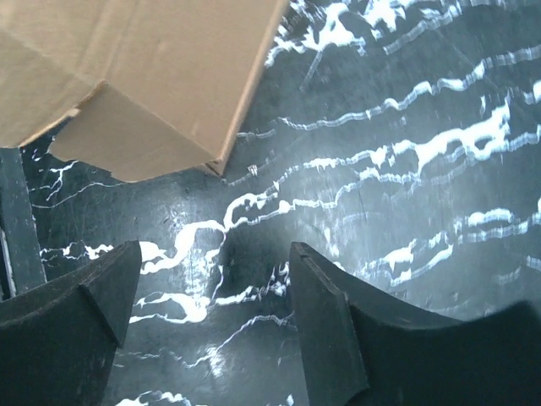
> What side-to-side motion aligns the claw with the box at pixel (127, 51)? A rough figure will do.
Looks like 3 cm to the left.
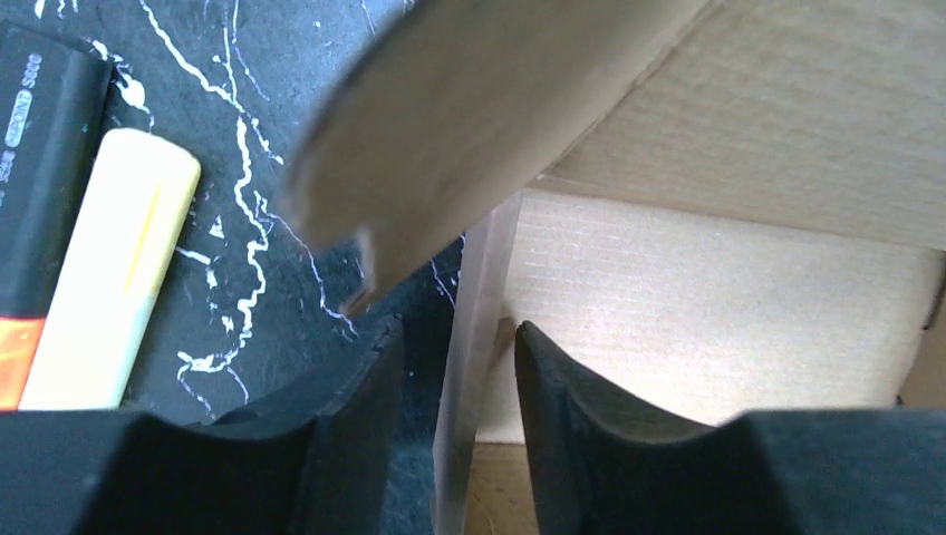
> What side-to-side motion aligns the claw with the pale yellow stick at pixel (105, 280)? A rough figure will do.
Looks like 9 cm to the left.
